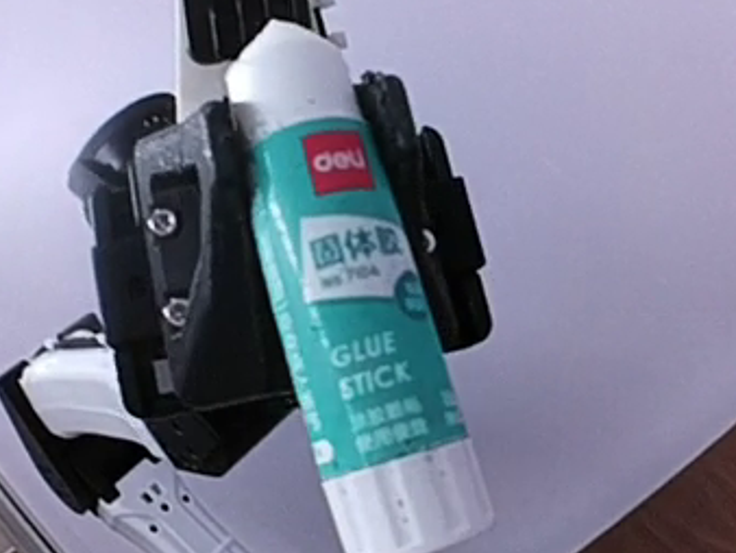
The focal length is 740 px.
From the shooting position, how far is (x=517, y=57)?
0.689 metres

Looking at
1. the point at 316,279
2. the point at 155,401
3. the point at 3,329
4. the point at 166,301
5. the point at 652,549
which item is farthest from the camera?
the point at 3,329

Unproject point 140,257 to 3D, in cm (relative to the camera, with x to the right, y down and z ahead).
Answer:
(-6.0, -0.5, 18.9)

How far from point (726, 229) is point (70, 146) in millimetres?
669

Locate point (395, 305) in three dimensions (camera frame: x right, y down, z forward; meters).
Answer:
(0.004, 0.004, 0.103)

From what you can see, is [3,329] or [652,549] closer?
[652,549]

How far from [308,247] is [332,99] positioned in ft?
0.084

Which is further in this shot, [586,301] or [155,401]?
[586,301]

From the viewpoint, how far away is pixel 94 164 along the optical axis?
0.863 feet

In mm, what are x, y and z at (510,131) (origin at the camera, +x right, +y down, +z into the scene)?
(136, -140, 693)

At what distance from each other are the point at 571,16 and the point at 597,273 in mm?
260

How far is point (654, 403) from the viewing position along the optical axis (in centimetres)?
71.2

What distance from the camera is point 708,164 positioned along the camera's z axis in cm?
70.3

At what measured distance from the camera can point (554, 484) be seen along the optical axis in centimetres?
71.2

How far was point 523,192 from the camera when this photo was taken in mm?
696

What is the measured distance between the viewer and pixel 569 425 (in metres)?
0.710

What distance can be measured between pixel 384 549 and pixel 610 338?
0.655m

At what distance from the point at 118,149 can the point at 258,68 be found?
0.523ft

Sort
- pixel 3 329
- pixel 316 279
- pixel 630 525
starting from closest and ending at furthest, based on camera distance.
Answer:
pixel 316 279
pixel 630 525
pixel 3 329

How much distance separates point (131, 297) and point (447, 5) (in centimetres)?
57.9

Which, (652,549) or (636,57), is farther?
(636,57)

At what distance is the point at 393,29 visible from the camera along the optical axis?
683 mm

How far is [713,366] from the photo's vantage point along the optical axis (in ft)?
2.338
